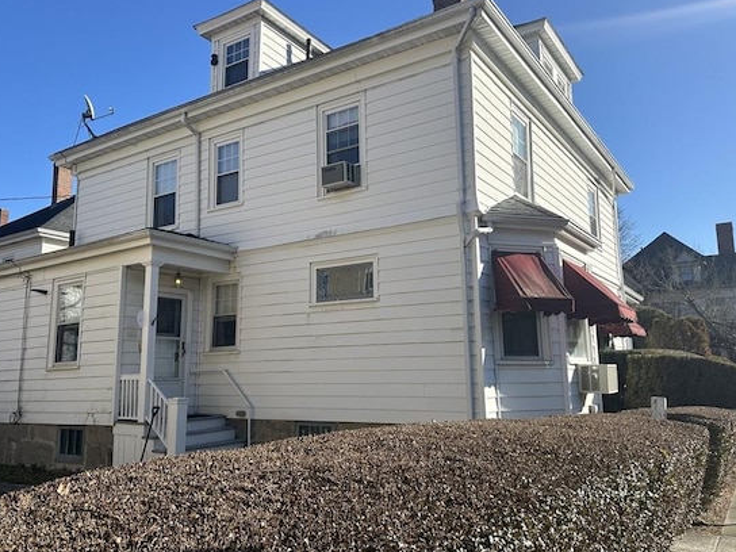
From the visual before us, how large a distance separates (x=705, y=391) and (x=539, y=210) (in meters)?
6.40

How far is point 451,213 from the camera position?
9.17m

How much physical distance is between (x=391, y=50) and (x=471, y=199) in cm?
297

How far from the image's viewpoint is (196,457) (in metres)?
3.54

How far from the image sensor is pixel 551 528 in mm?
3056

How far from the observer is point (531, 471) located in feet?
11.1

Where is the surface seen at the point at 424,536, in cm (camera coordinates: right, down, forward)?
(22, 102, 228)

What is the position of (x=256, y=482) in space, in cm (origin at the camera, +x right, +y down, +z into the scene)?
(-53, 98, 278)

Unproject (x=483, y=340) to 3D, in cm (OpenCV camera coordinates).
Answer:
(174, 97, 878)

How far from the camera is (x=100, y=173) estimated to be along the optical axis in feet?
46.7

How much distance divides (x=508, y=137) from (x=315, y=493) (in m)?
9.24

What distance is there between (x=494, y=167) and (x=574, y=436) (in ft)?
20.2

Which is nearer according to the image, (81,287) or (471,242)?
(471,242)

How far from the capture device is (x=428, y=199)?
9480 mm

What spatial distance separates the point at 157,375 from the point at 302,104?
5.81m

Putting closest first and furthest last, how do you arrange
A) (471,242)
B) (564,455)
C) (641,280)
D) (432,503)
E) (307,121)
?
(432,503) < (564,455) < (471,242) < (307,121) < (641,280)

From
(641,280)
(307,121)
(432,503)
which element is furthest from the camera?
(641,280)

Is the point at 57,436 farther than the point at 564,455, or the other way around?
the point at 57,436

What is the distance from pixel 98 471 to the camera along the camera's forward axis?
315cm

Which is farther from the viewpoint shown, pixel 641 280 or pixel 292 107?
pixel 641 280

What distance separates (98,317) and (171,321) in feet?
4.23

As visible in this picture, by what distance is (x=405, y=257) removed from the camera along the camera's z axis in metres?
9.56

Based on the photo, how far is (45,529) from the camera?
7.18 feet
